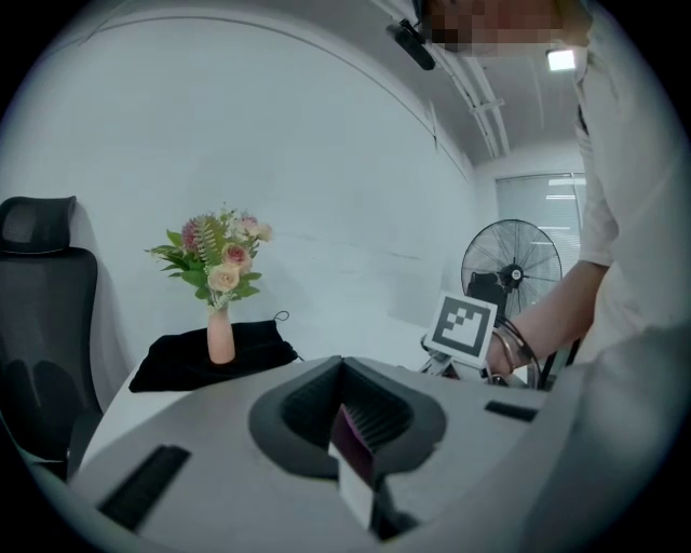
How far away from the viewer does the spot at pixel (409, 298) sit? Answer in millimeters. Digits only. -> 905
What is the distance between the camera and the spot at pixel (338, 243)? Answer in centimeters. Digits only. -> 59.3
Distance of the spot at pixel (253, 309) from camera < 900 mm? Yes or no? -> Yes
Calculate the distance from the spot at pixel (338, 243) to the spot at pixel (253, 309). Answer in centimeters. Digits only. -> 36.4
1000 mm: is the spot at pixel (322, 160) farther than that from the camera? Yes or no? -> No
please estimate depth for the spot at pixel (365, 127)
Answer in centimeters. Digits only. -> 63.2
